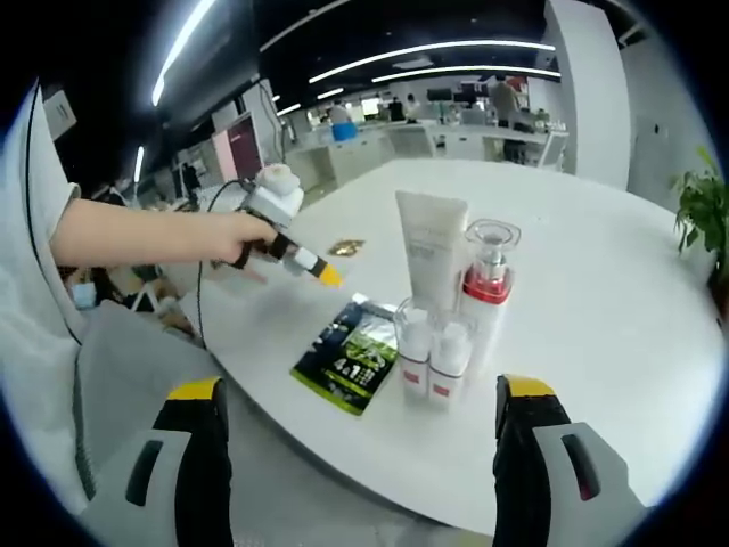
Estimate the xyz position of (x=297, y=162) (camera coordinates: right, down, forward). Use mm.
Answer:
(-952, -1718, 3326)

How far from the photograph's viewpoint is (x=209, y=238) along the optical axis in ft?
0.795

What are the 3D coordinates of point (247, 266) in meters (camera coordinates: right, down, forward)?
(-0.281, -0.022, 0.558)

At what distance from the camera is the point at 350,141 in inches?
101.33

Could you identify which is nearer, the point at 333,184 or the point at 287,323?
the point at 287,323

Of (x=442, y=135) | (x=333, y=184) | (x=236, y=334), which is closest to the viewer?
(x=236, y=334)

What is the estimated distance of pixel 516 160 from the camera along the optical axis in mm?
2431

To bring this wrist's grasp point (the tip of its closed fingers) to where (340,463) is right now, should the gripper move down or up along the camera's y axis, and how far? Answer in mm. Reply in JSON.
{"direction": "down", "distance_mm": 129}

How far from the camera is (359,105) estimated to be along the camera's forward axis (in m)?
4.154

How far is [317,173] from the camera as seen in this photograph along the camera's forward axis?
3.456 metres

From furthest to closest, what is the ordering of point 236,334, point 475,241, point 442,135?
point 442,135, point 236,334, point 475,241

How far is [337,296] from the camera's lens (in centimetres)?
39.0

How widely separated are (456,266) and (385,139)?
2.533 m

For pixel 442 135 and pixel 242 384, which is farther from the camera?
pixel 442 135

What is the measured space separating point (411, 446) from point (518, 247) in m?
0.386

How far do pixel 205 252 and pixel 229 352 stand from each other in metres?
0.176

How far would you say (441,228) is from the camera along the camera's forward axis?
16.4cm

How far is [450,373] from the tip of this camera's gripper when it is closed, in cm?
6.4

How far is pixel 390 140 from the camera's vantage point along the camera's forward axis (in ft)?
6.787

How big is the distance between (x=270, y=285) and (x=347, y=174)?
2.746 m

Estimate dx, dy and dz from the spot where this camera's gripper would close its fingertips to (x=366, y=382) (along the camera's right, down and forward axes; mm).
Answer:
(-5, 66, 126)

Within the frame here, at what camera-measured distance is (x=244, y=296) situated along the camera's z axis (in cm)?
45.0

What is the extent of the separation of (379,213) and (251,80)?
1.616ft

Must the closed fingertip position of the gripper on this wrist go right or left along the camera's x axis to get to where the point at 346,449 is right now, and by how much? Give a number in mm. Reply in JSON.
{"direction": "left", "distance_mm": 25}

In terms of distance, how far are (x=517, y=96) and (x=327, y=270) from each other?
406.3cm

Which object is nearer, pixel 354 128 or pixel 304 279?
pixel 304 279

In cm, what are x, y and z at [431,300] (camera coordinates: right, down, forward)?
(6.2, 2.2, 20.3)
